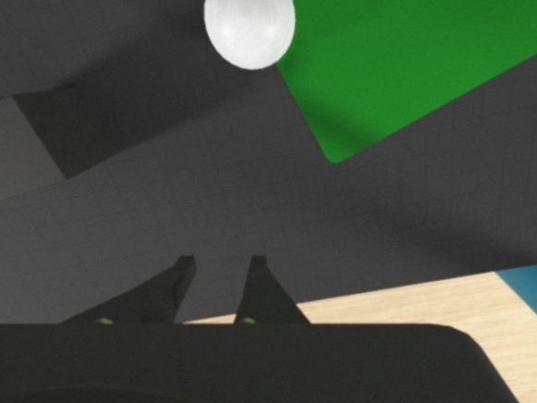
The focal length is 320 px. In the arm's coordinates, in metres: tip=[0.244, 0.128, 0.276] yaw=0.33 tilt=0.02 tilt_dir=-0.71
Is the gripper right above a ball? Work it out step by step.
Ball: pixel (250, 30)
Where the gripper would land: (261, 145)
Error right in the image ≈ 0.001 m
Error up in the image ≈ 0.093 m
Image right, in the arm's axes = (cos(yaw), sin(yaw)) = (cos(0.33), sin(0.33)) = (0.946, 0.324)
Image up, in the arm's axes = (-sin(yaw), cos(yaw)) = (-0.324, 0.946)
Move = error right · image right + error up · image up = 0.001 · (0.946, 0.324) + 0.093 · (-0.324, 0.946) = (-0.029, 0.088) m
Target = tip + move = (0.244, 0.128) + (-0.029, 0.088) = (0.215, 0.216) m
Distance to move = √((-0.029)² + 0.088²) = 0.093 m
Lined up (within 0.02 m)? 0.093 ≥ 0.02, so no
